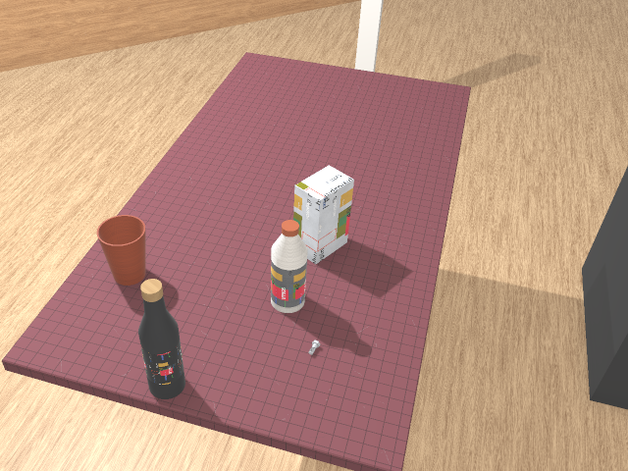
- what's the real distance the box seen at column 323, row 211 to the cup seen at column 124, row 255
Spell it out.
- Thirty-eight centimetres.
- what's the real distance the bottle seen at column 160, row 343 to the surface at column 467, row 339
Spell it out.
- One hundred fifty-seven centimetres.
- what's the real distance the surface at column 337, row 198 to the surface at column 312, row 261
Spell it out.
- Fifteen centimetres.
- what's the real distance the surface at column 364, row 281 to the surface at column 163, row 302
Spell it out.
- Forty-six centimetres.
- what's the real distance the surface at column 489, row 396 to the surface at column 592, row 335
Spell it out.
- Forty-five centimetres.
